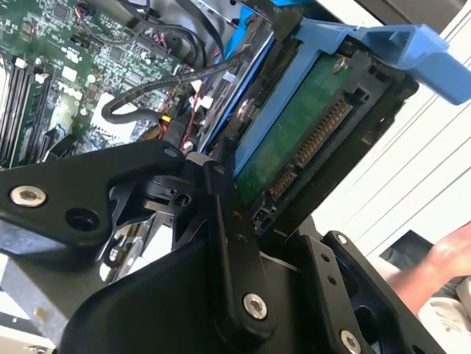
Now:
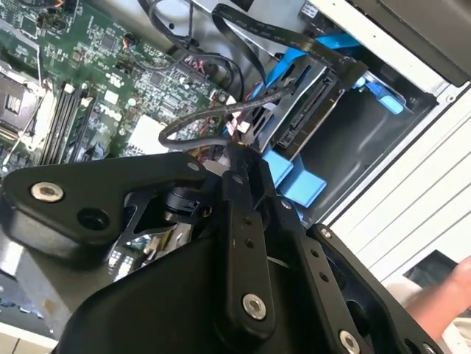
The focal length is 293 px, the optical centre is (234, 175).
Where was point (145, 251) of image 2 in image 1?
[115, 237]
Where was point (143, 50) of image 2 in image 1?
[99, 22]
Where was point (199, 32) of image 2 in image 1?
[159, 3]
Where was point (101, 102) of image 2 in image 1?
[59, 80]
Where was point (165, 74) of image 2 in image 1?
[126, 48]
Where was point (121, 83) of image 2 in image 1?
[79, 58]
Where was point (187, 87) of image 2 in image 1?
[149, 62]
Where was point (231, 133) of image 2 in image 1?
[195, 110]
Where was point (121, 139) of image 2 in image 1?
[83, 120]
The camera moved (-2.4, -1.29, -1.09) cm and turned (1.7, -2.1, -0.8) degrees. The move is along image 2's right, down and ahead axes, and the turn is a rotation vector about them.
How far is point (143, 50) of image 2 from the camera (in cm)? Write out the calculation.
In image 1: (99, 22)
Lens distortion: small
With the camera's turn undone = (99, 22) rotated by (-1.7, 2.1, 0.8) degrees = (116, 33)
Shift in x = 116 − 143 = -27 px
Pixels from centre = 116 − 234 = -118 px
Depth = (focal length × move right − pixels from centre × move ahead) ÷ shift = (293 × (-2.4) − (-118) × (-1.09)) ÷ (-27) = (-703.2 − 128.62) ÷ (-27) = -831.82 ÷ (-27) = 30.8 cm
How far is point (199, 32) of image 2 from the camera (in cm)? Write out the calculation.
In image 1: (159, 3)
Lens distortion: small
With the camera's turn undone = (159, 3) rotated by (-1.7, 2.1, 0.8) degrees = (174, 15)
Shift in x = 174 − 199 = -25 px
Pixels from centre = 174 − 234 = -60 px
Depth = (focal length × move right − pixels from centre × move ahead) ÷ shift = (293 × (-2.4) − (-60) × (-1.09)) ÷ (-25) = (-703.2 − 65.4) ÷ (-25) = -768.6 ÷ (-25) = 30.7 cm
